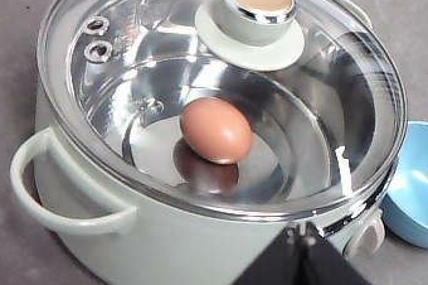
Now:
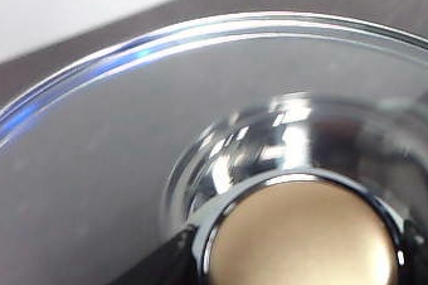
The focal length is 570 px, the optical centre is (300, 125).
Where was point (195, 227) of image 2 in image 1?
moved
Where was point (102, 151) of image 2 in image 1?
out of view
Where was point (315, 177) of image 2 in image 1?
moved
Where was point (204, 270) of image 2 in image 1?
moved
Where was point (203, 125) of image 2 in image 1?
out of view
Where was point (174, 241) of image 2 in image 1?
on the gripper
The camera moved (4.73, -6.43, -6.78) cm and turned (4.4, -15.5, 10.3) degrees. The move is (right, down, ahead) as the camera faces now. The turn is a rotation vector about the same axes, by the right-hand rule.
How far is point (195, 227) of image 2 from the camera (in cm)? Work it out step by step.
Same point in image 1: it moved, so can't triangulate
Depth by eye ≈ 12.2 cm
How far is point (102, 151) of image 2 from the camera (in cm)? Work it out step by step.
Same point in image 1: out of view, so can't triangulate
Depth by eye ≈ 20.2 cm
